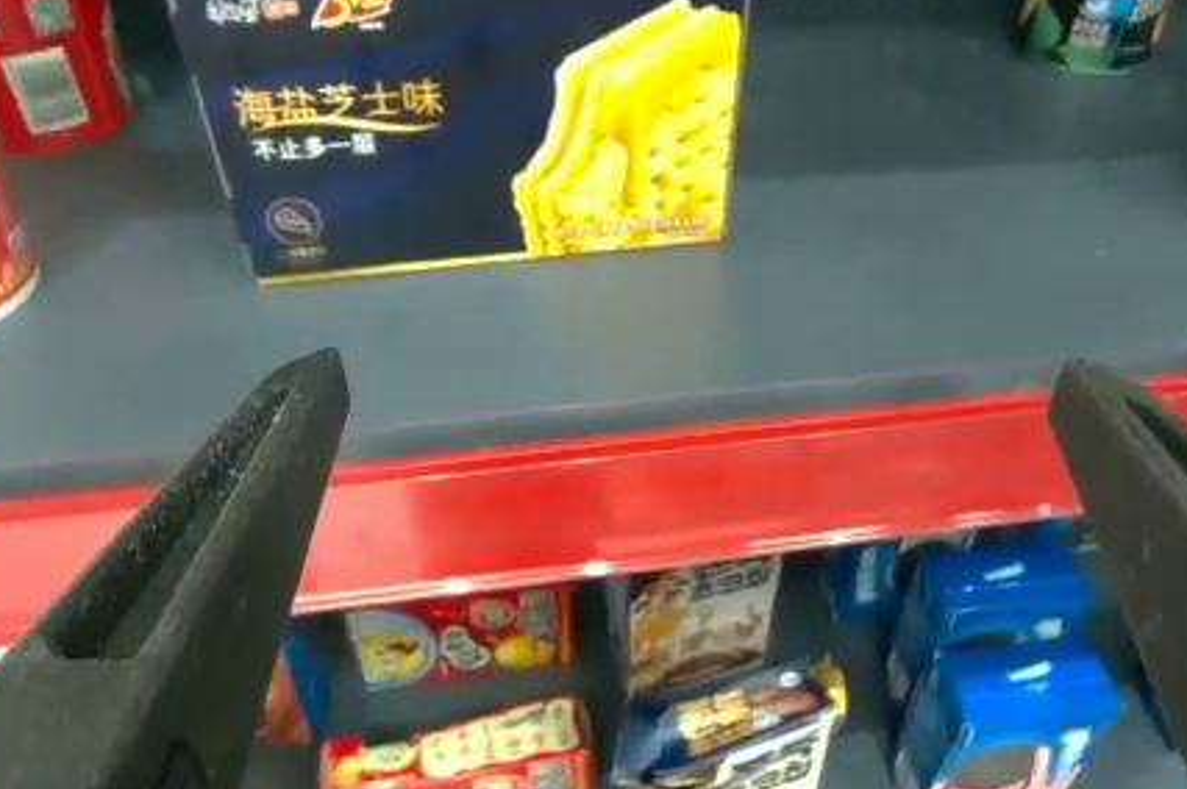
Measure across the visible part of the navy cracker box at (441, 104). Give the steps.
Real size ~ 15.6 cm
Endpoints: (198, 104), (738, 104)
Size in pixels = 738 - 198 = 540 px
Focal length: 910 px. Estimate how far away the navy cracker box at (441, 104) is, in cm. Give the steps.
Distance from the camera = focal length * real size / size in pixels = 910 * 15.6 / 540 = 26.3 cm
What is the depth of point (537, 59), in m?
0.26
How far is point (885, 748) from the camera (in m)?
0.61
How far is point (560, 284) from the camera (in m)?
0.29
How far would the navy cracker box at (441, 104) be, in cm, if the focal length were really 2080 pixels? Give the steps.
Distance from the camera = focal length * real size / size in pixels = 2080 * 15.6 / 540 = 60.1 cm
